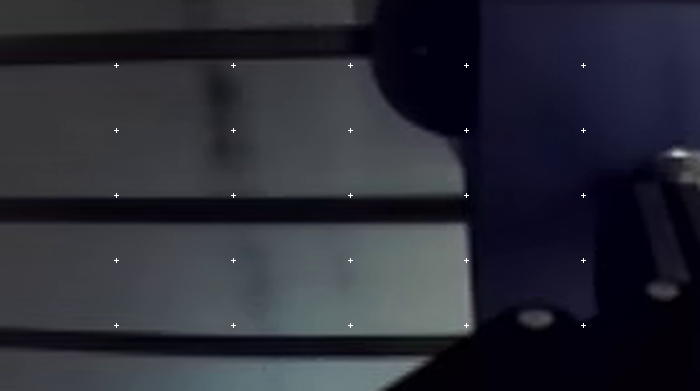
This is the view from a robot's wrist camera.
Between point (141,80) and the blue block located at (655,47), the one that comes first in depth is the blue block located at (655,47).
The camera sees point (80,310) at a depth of two hundred ninety-seven millimetres.
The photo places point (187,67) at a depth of two hundred forty-nine millimetres.
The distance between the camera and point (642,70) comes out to one hundred sixty-six millimetres.
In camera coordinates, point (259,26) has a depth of two hundred forty-two millimetres.
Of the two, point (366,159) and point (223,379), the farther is point (223,379).
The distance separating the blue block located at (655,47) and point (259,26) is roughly one hundred ten millimetres.
